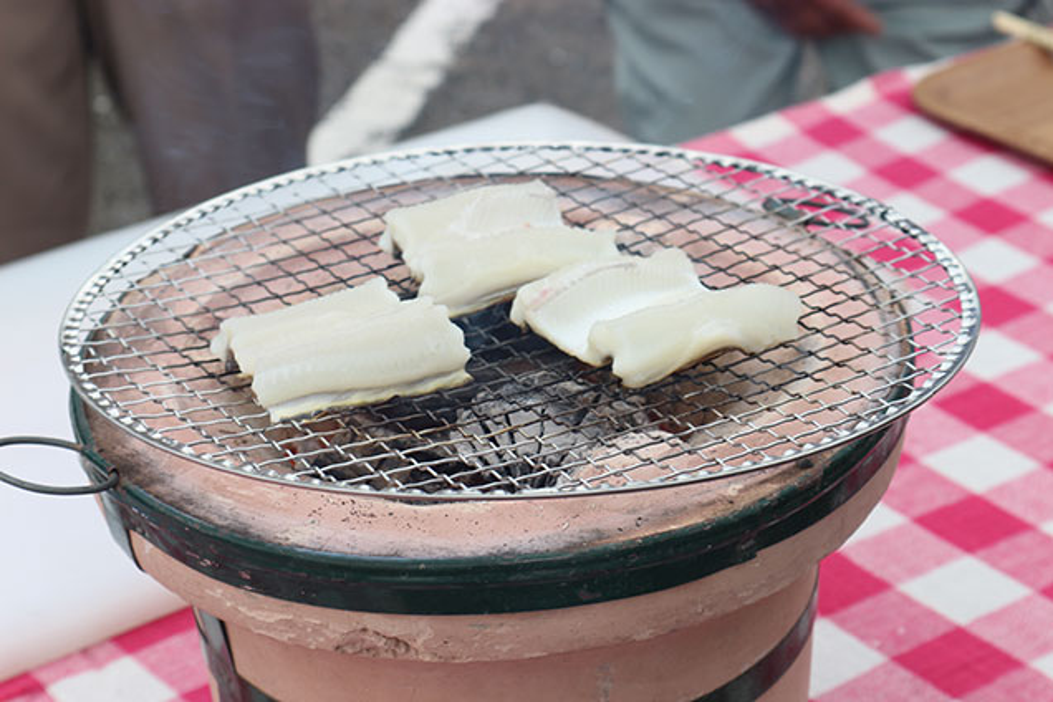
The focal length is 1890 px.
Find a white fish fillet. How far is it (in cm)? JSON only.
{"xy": [345, 351], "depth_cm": 66.8}
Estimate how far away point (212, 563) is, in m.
0.63
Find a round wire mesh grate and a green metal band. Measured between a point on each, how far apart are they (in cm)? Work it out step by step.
Round wire mesh grate: pixel (519, 376), depth ≈ 71.0 cm
Green metal band: pixel (497, 573), depth ≈ 60.3 cm
Gap across the image ≈ 6.2 cm
Depth gap = 71.0 - 60.3 = 10.7 cm
Total distance = sqrt(gap across the image^2 + depth gap^2) = sqrt(6.2^2 + 10.7^2) = 12.4 cm
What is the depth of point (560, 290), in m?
0.71
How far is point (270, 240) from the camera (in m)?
0.81
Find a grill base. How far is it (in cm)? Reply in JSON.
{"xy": [528, 638], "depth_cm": 61.6}
